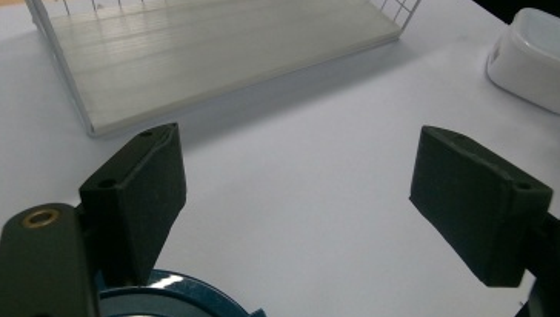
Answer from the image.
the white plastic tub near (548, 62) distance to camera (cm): 38.4
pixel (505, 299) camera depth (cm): 26.8
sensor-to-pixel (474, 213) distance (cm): 8.3
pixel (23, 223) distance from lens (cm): 6.5
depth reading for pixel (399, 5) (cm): 50.8
